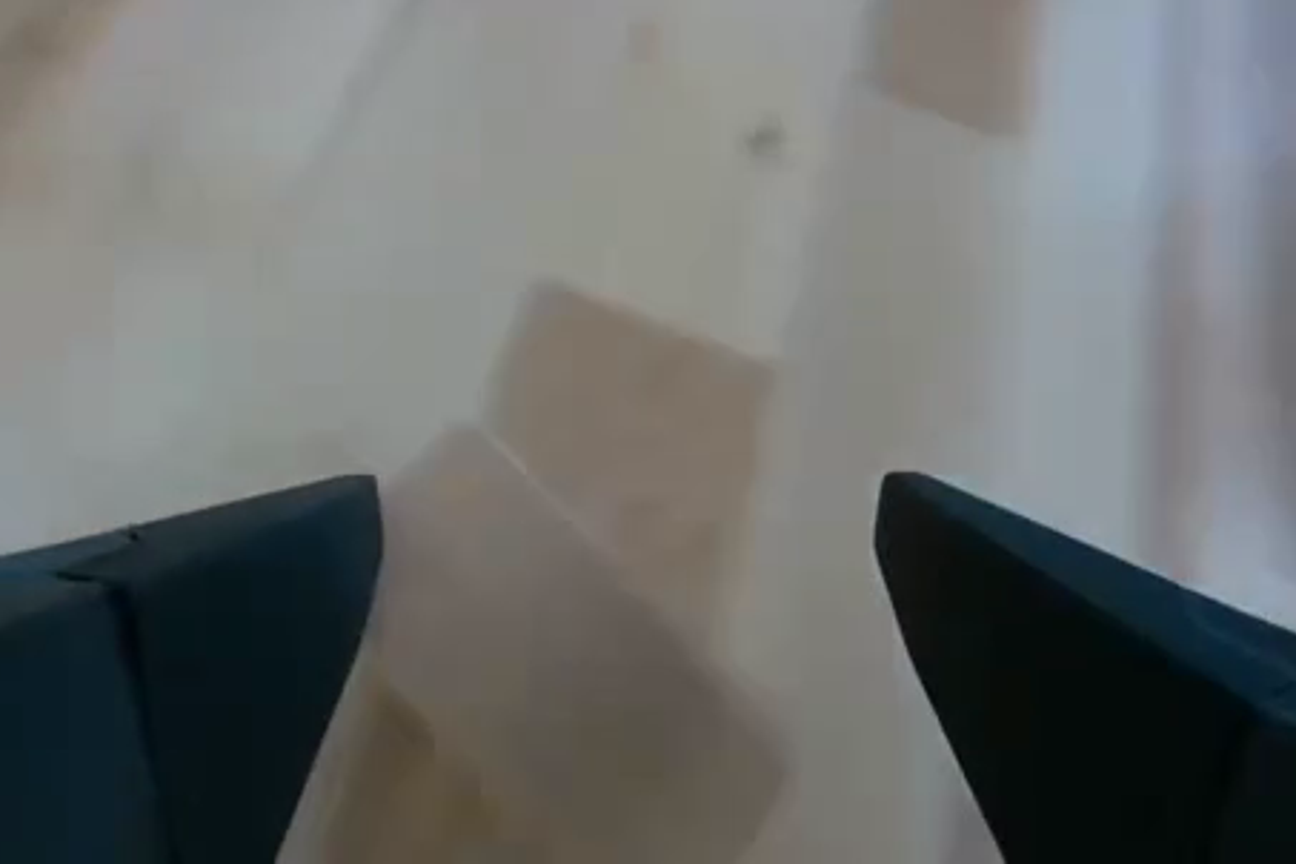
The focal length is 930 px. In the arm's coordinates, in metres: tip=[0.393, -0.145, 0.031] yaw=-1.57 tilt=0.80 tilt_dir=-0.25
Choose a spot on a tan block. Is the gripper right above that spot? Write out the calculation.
Tan block: at (570, 650)
Spot straight below the gripper: (541, 579)
Error right in the image ≈ 0.005 m
Error up in the image ≈ -0.010 m
Image right, in the arm's axes = (cos(yaw), sin(yaw)) = (cos(-1.57), sin(-1.57)) = (0.001, -1.000)
Image up, in the arm's axes = (-sin(yaw), cos(yaw)) = (1.000, 0.001)
Move = error right * image right + error up * image up = 0.005 * (0.001, -1.000) + (-0.010) * (1.000, 0.001) = (-0.010, -0.005) m
Goal = tip + move = (0.393, -0.145) + (-0.010, -0.005) = (0.383, -0.150) m
Distance to move = sqrt((-0.010)^2 + (-0.005)^2) = 0.011 m
Lined up (within 0.02 m)? 0.011 < 0.02, so yes
